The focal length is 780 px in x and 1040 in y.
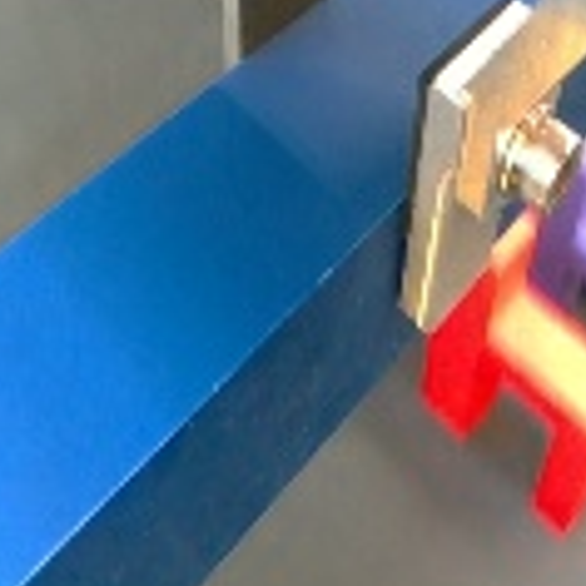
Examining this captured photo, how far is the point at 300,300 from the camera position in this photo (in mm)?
131

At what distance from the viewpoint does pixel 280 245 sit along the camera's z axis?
13.6cm

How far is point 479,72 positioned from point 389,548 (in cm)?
28.0

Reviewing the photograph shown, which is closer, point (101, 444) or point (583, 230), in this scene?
point (101, 444)

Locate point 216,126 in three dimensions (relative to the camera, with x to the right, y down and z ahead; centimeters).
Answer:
(-1.5, -2.4, 15.3)

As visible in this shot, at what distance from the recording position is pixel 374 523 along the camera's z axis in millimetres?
383

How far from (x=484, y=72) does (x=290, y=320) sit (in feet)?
0.141

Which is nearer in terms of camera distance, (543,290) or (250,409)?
(250,409)

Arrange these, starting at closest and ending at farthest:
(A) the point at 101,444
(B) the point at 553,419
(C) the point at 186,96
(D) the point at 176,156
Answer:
(A) the point at 101,444, (D) the point at 176,156, (B) the point at 553,419, (C) the point at 186,96

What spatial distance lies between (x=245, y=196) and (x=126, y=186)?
0.022 m

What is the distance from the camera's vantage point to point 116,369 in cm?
12.2

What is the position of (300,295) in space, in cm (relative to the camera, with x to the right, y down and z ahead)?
(0.1, 0.0, 13.1)

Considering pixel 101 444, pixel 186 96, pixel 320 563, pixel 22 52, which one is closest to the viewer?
pixel 101 444

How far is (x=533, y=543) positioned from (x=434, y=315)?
0.258 meters

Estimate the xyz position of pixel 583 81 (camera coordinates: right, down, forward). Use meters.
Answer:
(0.071, -0.038, 0.190)

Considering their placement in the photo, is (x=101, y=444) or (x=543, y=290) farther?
(x=543, y=290)

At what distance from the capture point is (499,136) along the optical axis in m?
0.129

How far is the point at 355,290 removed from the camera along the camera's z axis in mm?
143

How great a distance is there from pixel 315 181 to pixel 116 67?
326mm

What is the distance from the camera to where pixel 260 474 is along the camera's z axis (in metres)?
0.147

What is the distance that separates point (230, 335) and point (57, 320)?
28mm

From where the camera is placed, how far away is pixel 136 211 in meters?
0.141

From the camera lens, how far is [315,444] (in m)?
0.161
